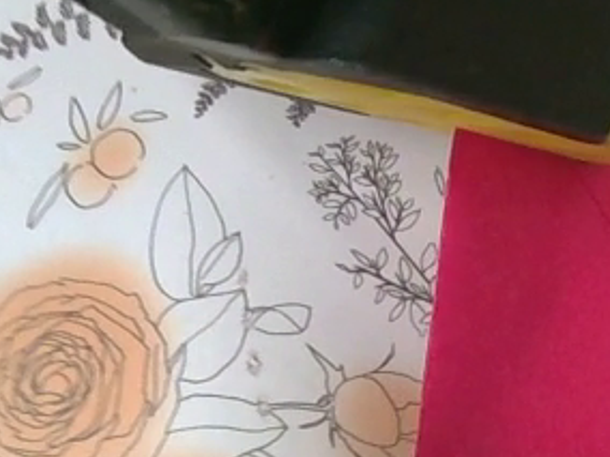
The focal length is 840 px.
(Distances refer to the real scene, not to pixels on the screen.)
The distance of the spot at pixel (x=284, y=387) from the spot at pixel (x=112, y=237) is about 4.4 cm.
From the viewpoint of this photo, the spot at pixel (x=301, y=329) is 14.9 cm away.
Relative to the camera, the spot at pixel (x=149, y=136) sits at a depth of 16.8 cm.
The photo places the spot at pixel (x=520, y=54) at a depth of 7.6 cm.
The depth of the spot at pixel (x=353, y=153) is 15.9 cm.
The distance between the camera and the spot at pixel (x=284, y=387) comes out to 14.6 cm.
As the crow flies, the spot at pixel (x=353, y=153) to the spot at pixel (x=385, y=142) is 0.6 cm.
